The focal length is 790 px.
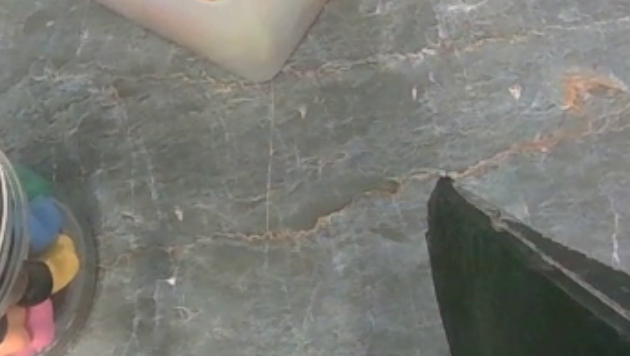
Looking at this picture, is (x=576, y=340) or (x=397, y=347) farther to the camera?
(x=397, y=347)

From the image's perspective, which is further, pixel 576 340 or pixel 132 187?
pixel 132 187

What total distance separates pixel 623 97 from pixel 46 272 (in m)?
0.19

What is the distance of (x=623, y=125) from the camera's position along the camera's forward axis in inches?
10.42

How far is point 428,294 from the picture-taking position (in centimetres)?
25.7

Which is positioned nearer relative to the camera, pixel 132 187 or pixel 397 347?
pixel 397 347

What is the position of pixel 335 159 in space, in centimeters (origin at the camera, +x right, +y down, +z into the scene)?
(0.6, -0.7, 27.8)

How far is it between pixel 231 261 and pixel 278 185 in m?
0.03

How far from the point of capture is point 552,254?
0.11m

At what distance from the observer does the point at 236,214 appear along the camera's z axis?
278 millimetres

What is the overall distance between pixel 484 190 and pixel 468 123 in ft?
0.08

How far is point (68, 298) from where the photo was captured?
0.845 feet

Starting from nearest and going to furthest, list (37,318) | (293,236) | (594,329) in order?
1. (594,329)
2. (37,318)
3. (293,236)

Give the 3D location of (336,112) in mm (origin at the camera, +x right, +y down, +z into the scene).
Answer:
(7, -24, 284)

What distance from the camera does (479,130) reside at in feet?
0.89

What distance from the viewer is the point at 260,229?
0.901 feet

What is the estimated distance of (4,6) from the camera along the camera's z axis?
0.33 m

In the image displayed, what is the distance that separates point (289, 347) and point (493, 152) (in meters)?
0.09

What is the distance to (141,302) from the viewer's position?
27.3cm

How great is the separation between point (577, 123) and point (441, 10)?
0.06 metres

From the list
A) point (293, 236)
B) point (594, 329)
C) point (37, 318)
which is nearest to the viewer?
point (594, 329)

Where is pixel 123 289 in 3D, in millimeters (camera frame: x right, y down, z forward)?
(-68, 39, 277)

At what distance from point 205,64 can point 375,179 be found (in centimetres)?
8.1
